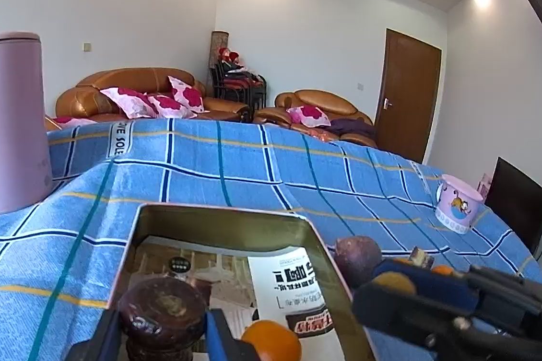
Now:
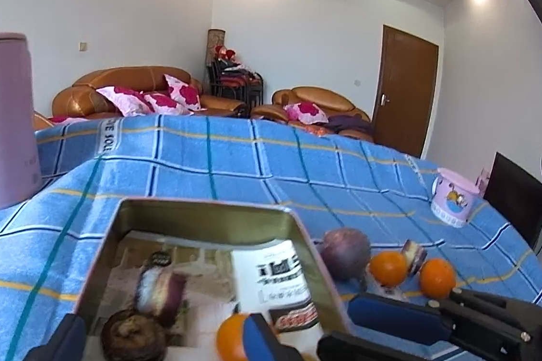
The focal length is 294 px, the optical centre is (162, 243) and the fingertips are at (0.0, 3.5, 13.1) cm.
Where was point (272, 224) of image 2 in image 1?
[288, 231]
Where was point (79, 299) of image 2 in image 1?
[108, 308]
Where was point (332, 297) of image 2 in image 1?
[347, 303]
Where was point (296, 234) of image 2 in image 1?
[311, 241]
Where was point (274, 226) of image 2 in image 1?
[289, 233]
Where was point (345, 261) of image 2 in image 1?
[357, 267]
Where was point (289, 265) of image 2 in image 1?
[304, 272]
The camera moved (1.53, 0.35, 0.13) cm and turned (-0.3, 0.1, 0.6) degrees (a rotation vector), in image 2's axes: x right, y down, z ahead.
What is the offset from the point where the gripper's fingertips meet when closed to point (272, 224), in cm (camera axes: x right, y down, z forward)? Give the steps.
In image 1: (288, 231)
Lens distortion: too large to triangulate
Depth by eye: about 24.3 cm
Right of the camera: about 9.6 cm
Down from the camera: about -1.7 cm
From the fingertips = (right, down, depth) - fingertips = (9.6, -1.7, 24.3) - (0.0, 3.5, 13.1) = (9.6, -5.2, 11.2) cm
Is that point where the fingertips would close? no
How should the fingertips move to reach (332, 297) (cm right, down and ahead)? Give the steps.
In image 1: (347, 303)
Lens distortion: too large to triangulate
Depth by eye: about 15.6 cm
Right of the camera: about 10.4 cm
Down from the camera: about 3.3 cm
From the fingertips = (right, down, depth) - fingertips = (10.4, 3.3, 15.6) - (0.0, 3.5, 13.1) = (10.4, -0.2, 2.5) cm
Is that point where the fingertips would close? no
